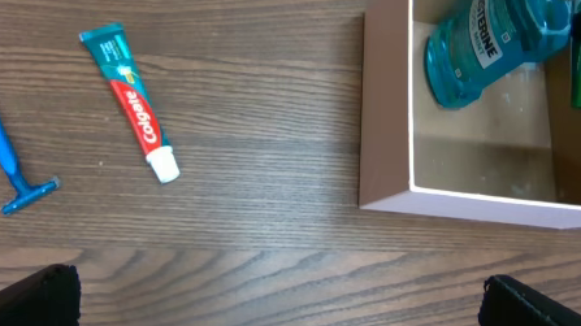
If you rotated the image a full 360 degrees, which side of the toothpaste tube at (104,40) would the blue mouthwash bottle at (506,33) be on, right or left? right
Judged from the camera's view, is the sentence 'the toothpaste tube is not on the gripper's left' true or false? false
